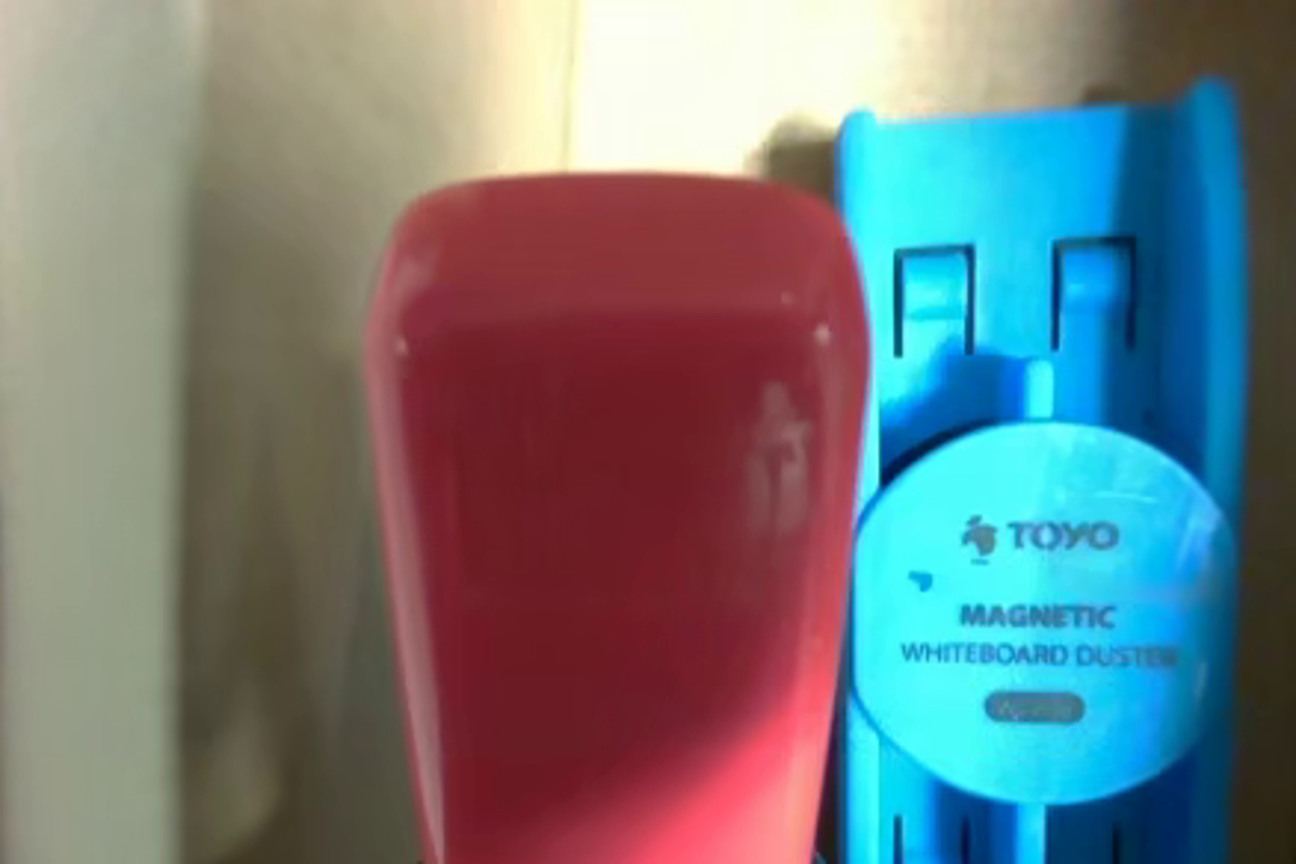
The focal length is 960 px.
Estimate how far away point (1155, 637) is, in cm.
12.7
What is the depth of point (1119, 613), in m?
0.128
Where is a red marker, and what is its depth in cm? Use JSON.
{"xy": [622, 329], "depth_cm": 4.9}
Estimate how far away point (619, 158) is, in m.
0.162
